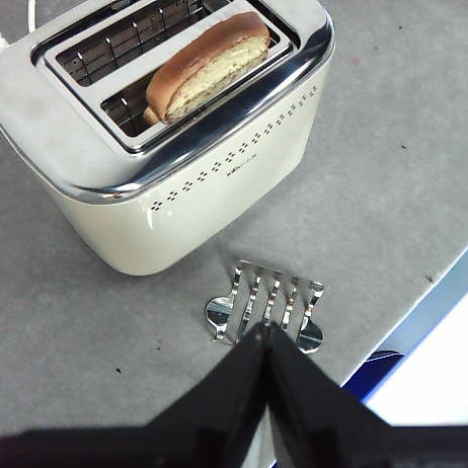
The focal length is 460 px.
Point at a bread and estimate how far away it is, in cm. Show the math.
Pixel: (234, 45)
Edge pixels: (149, 105), (263, 24)
Apparent span = sqrt((263 - 149)**2 + (105 - 24)**2) = 140 px
True span ~ 9.3 cm
Depth = focal length * true span / apparent span = 460 * 9.3 / 140 = 30.6 cm
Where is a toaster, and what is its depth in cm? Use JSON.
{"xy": [144, 191], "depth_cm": 29.9}
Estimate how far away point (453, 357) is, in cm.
46.0
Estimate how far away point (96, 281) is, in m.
0.450
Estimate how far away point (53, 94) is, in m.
0.309
